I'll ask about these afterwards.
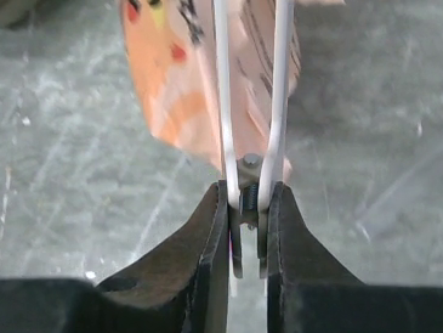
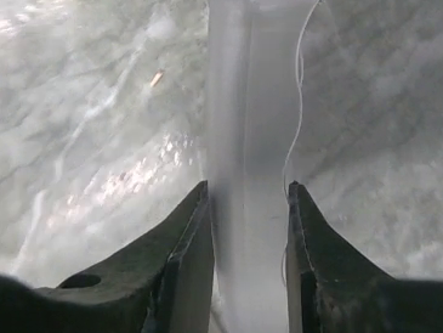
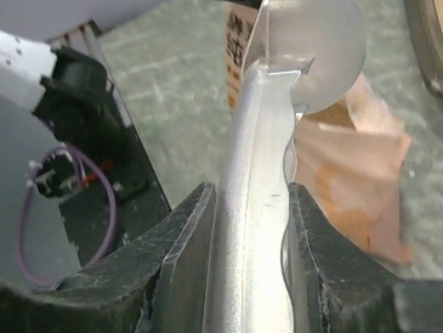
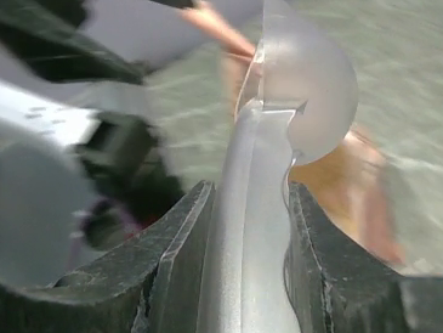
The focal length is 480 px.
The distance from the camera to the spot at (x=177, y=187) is 65.5 centimetres.
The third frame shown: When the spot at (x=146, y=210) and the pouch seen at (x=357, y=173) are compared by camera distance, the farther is the spot at (x=146, y=210).
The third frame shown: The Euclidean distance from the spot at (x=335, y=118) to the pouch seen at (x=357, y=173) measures 4.7 centimetres.
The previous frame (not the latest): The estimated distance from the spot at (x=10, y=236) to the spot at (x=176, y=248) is 60.0 centimetres.
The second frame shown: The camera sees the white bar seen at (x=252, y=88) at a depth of 14.9 centimetres.
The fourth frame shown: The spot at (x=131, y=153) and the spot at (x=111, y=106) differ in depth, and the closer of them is the spot at (x=131, y=153).
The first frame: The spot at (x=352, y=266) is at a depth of 36.8 centimetres.
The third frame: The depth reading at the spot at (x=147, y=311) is 6.9 centimetres.
